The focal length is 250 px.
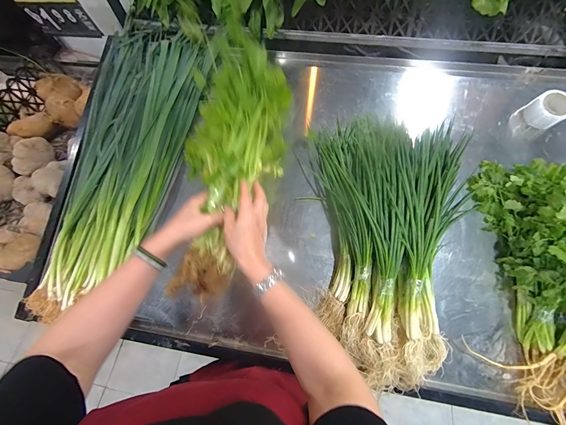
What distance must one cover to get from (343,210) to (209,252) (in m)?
0.268

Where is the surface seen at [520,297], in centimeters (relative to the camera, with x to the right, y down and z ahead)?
(45.1, 16.1, 48.3)

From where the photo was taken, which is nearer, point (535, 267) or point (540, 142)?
point (535, 267)

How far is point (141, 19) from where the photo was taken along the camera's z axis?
0.653 m

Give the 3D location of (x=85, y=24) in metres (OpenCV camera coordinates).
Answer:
(-0.510, -0.485, 0.657)

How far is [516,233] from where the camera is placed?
0.496 m

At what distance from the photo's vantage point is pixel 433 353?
459 millimetres

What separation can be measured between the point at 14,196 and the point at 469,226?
3.560 ft

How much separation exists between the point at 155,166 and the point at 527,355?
0.821 m

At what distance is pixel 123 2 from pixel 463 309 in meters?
1.033

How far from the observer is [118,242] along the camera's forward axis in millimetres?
543

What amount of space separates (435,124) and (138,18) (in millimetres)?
780

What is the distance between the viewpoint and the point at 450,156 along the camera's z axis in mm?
549

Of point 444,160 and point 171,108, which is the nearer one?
point 444,160

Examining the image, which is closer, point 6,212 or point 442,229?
point 442,229

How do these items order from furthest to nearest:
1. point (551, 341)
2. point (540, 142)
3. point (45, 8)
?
point (45, 8), point (540, 142), point (551, 341)

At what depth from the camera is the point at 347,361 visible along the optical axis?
0.961 ft

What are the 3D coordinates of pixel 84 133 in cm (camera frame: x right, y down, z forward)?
(-46.7, -18.6, 59.9)

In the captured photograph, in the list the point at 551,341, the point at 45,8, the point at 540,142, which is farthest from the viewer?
the point at 45,8

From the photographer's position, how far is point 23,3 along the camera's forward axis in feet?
2.092

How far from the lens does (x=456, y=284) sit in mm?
508

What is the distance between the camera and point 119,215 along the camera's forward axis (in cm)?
53.9

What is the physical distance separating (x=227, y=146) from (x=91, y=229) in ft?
1.156
